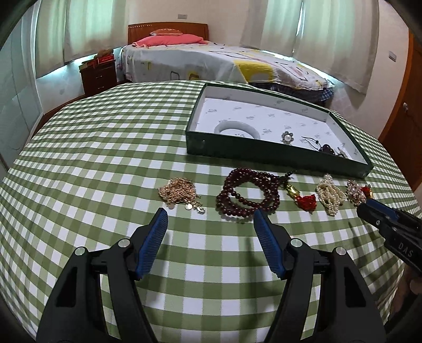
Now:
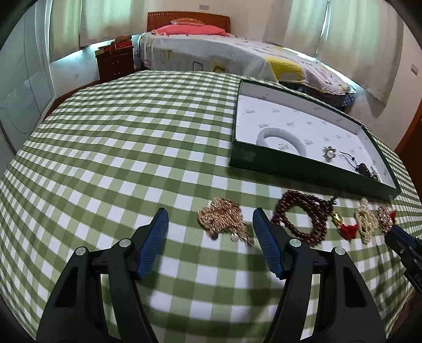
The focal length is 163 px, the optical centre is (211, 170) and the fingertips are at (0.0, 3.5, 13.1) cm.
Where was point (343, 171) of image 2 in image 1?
[300, 150]
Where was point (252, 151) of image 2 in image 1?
[202, 138]
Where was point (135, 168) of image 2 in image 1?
[113, 162]
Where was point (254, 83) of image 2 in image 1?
[218, 86]
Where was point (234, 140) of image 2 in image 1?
[186, 131]
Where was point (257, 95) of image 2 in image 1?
[221, 96]
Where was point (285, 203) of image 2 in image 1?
[233, 178]
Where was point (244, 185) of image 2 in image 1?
[199, 167]
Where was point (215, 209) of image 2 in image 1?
[172, 185]
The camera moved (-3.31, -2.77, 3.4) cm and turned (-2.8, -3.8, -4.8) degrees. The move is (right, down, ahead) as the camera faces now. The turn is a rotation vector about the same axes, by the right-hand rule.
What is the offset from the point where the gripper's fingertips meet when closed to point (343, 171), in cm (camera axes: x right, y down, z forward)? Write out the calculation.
Same point in image 1: (300, 150)
Lens distortion: too large to triangulate
Estimated depth ≈ 13.7 cm
Right of the camera ≈ 14.7 cm
Down from the camera ≈ 0.1 cm
Offset = (right, down, depth) − fingertips = (14.7, 0.1, 13.7) − (0.0, 3.5, 13.1) = (14.7, -3.4, 0.6) cm
Between the fingers? no
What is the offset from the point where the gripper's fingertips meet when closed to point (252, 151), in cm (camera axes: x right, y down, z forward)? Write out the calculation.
Same point in image 1: (202, 138)
Lens distortion: small
Without the rotation = (202, 138) rotated by (2.8, 3.8, 4.8) degrees = (216, 129)
Parallax in x = 216 − 252 = -36 px
Pixels from centre = 216 − 211 = 5 px
Depth = (focal length × move right − pixels from centre × move ahead) / parallax = (163 × (-3.31) − 5 × 3.4) / (-36) = (-539.53 − 17) / (-36) = -556.53 / (-36) = 15.5 cm
Right of the camera = (x − centre x) × depth / focal length = (252 − 211) × 15.5 / 163 = 3.9 cm
Down from the camera = (y − centre y) × depth / focal length = (151 − 170) × 15.5 / 163 = -1.8 cm
Offset = (right, down, depth) − fingertips = (3.9, -1.8, 15.5) − (0.0, 3.5, 13.1) = (3.9, -5.3, 2.4) cm
Between the fingers? no
